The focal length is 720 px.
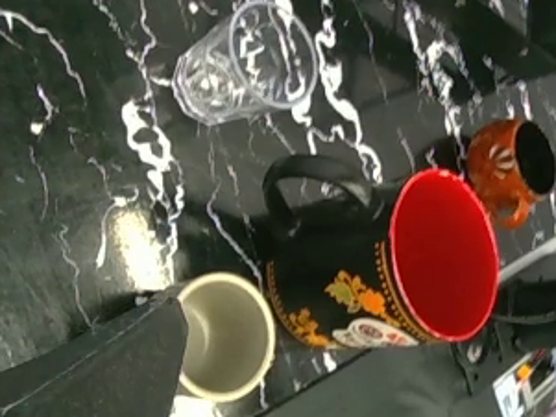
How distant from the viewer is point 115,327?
12.2 centimetres

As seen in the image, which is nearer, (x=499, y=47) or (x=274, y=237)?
(x=274, y=237)

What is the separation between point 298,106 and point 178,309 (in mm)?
384

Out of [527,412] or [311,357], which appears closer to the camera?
[311,357]

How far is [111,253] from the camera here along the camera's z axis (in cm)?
41.4

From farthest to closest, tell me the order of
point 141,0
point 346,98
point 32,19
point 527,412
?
point 527,412
point 346,98
point 141,0
point 32,19

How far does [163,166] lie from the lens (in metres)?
0.443

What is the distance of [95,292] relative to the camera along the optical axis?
15.91 inches

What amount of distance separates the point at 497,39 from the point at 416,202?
0.249 m

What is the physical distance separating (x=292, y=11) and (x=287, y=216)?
16.8 cm

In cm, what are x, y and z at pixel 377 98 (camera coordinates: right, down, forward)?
(8.1, -8.9, 57.7)

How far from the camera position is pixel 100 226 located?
41.2 centimetres

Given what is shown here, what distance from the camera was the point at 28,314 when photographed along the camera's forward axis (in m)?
0.380

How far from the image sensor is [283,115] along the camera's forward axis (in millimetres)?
510

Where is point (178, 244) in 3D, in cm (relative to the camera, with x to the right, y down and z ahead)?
(-5.7, 2.1, 44.0)

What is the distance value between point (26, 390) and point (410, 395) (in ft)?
1.569

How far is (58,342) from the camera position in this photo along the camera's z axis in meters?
0.387

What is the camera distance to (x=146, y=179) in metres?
0.435

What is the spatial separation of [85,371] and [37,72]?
32.9 cm

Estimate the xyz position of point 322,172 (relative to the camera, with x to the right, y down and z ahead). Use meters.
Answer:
(0.025, -0.020, 0.396)

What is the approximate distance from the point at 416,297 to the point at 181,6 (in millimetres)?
243

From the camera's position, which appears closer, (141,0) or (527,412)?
(141,0)

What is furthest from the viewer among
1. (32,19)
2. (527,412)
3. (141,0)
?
(527,412)
